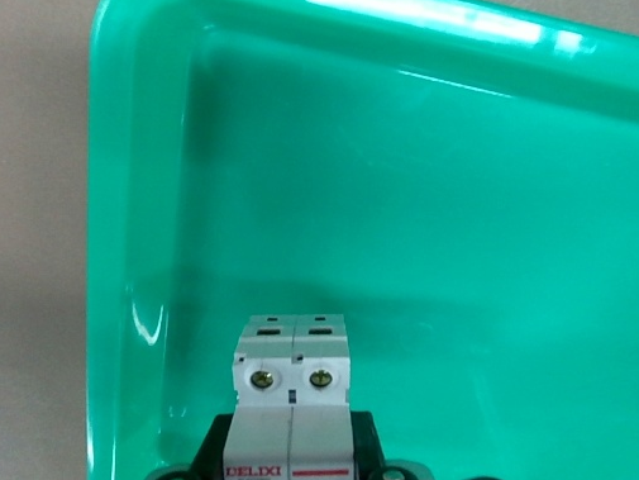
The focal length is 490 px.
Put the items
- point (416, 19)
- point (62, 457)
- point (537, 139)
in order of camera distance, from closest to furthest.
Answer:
1. point (416, 19)
2. point (537, 139)
3. point (62, 457)

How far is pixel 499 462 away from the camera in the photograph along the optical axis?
24.2 centimetres

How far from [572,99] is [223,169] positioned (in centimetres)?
13.2

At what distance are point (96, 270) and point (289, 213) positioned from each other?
0.253ft

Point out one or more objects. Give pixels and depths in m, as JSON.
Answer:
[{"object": "circuit breaker", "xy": [291, 454], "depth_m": 0.129}]

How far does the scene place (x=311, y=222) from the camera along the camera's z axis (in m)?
0.202

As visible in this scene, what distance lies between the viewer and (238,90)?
185mm

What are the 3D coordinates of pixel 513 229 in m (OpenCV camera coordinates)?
(0.079, -0.004, 0.198)

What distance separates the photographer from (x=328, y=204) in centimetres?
19.9

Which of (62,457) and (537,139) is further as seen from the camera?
(62,457)

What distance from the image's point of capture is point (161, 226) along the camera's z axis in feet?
0.654

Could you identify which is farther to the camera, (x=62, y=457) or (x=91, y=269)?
(x=62, y=457)

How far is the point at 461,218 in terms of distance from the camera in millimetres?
198

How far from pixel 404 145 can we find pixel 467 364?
10.6 centimetres

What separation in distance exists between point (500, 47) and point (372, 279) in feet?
0.333

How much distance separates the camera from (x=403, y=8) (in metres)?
0.146

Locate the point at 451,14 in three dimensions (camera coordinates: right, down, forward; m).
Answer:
(0.039, -0.066, 0.145)

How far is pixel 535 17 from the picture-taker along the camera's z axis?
14.3cm
